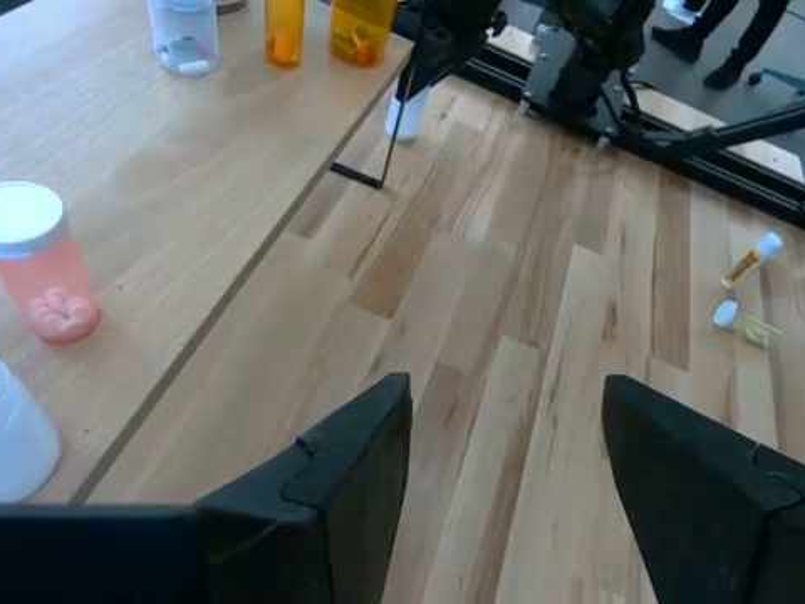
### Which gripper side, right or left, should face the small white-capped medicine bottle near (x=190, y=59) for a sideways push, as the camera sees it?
left

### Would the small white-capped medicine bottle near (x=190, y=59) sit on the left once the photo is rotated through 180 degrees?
no

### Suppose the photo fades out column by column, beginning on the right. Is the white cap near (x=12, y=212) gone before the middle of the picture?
no

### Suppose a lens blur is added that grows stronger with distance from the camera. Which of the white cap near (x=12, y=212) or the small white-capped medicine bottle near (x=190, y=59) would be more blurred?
the small white-capped medicine bottle

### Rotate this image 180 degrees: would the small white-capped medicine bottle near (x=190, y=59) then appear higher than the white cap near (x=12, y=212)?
no

